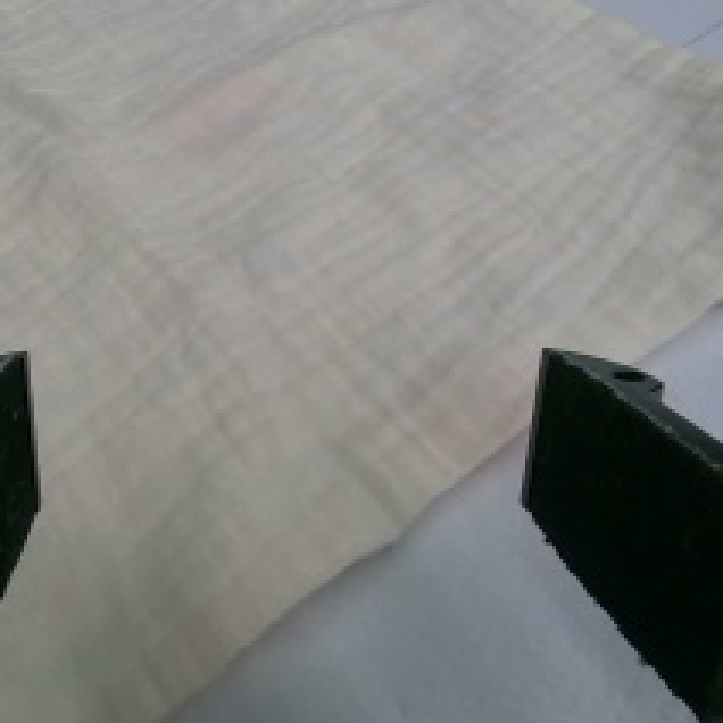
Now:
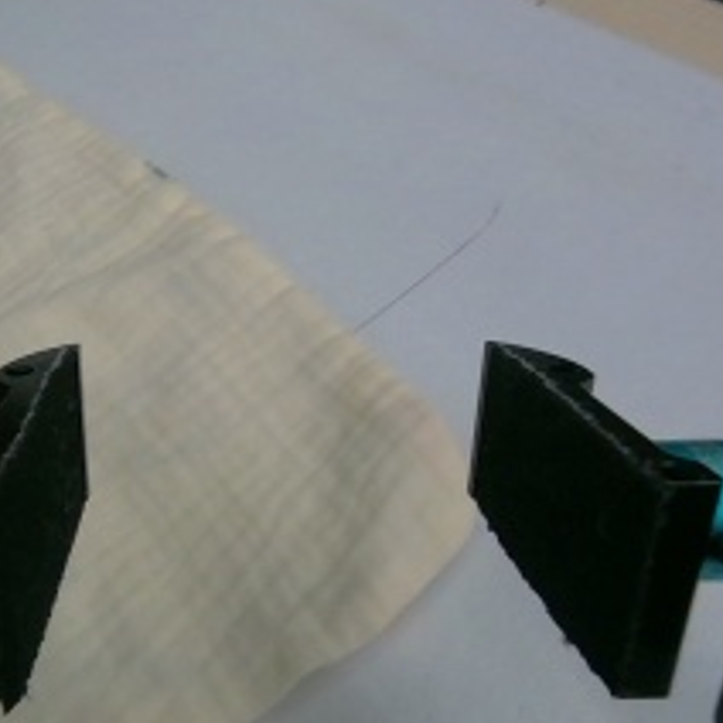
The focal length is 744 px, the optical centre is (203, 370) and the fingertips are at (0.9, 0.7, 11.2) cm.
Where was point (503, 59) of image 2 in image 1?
out of view
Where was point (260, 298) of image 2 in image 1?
[567, 22]
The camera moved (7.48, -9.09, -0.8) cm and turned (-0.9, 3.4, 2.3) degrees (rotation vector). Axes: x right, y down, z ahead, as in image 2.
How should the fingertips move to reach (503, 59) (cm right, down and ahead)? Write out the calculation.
Match in image 1: out of view, so can't triangulate
Estimated depth ≈ 29.5 cm
Right of the camera ≈ 12.0 cm
Down from the camera ≈ -12.5 cm
From the fingertips = (right, down, depth) - fingertips = (12.0, -12.5, 29.5) - (0.9, 0.7, 11.2) = (11.1, -13.2, 18.3) cm
Is that point where the fingertips would close? no
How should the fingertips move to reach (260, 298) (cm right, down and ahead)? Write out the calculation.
Match in image 1: (567, 22)
Lens distortion: small
With the camera's turn undone = (567, 22) rotated by (0.9, -3.4, -2.3) degrees = (502, 4)
Parallax in y = 4 - 298 = -294 px
Pixels from centre = 4 - 370 = -366 px
Depth = (focal length · move down - pixels from centre · move ahead) / parallax = (744 · (-9.09) - (-366) · (-0.8)) / (-294) = (-6762.96 - 292.8) / (-294) = -7055.76 / (-294) = 24.0 cm
Right of the camera = (x - centre x) · depth / focal length = (260 - 203) · 24.0 / 744 = 1.8 cm
Down from the camera = (y - centre y) · depth / focal length = (298 - 370) · 24.0 / 744 = -2.3 cm
From the fingertips = (right, down, depth) - fingertips = (1.8, -2.3, 24.0) - (0.9, 0.7, 11.2) = (0.9, -3.0, 12.8) cm
Is that point where the fingertips would close? no
